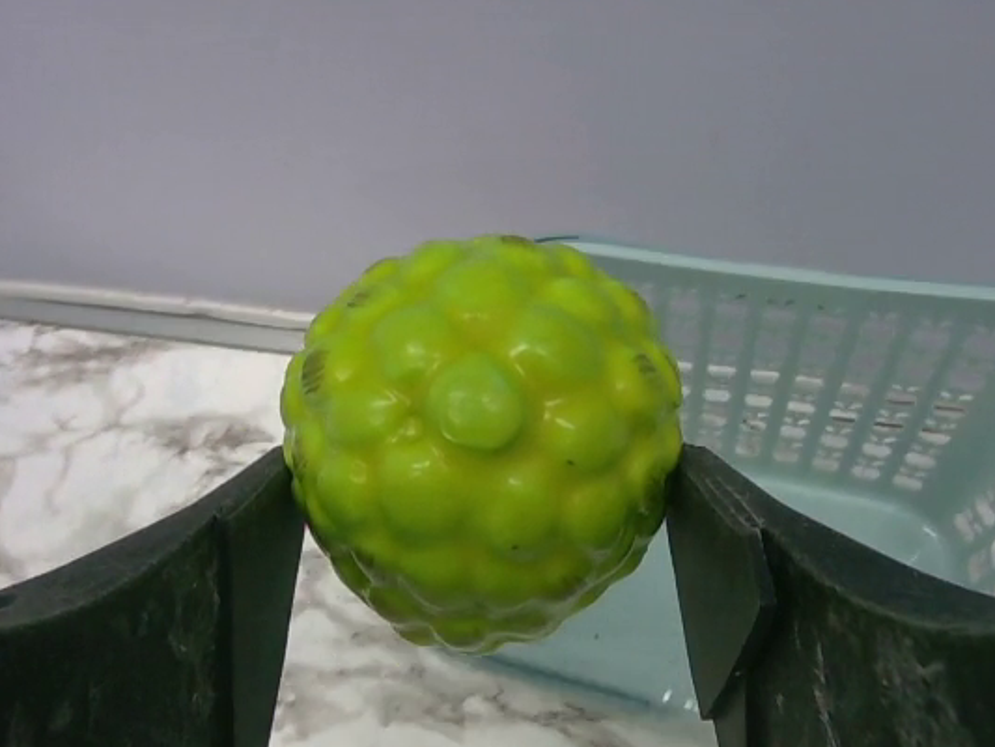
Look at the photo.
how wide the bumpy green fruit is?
6.8 cm

